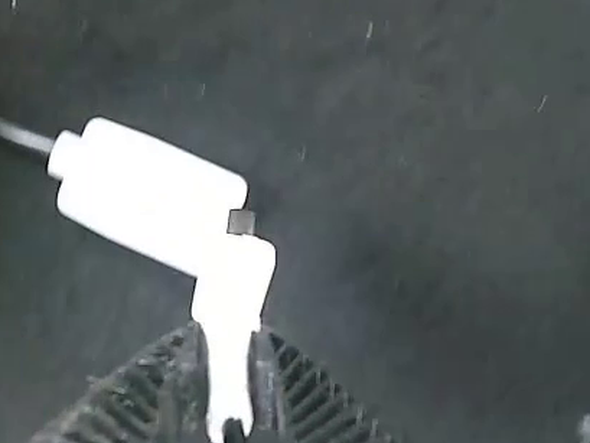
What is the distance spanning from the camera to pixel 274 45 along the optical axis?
199mm

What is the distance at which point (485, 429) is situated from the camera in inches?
8.78

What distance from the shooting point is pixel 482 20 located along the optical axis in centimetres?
20.4

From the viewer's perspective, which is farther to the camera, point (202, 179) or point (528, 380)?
point (528, 380)

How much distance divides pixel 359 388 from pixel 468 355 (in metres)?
0.04

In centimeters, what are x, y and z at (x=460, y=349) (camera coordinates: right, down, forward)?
(5.5, 4.3, 21.8)

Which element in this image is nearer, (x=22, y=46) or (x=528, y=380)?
(x=22, y=46)

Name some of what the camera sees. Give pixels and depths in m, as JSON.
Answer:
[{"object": "white two-prong plug", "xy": [234, 300], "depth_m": 0.135}, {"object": "white outlet socket", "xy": [147, 192], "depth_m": 0.188}]

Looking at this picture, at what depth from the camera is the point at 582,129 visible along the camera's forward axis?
212mm

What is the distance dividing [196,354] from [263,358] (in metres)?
0.01

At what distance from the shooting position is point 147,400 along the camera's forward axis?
105 mm

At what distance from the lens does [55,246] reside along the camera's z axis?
0.659ft

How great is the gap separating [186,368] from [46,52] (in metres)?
0.12

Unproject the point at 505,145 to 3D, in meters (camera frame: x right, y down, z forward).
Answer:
(0.066, -0.024, 0.210)

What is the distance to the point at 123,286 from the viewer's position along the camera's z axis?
0.20 meters

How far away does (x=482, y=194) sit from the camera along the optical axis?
0.21 metres

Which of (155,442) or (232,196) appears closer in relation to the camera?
(155,442)
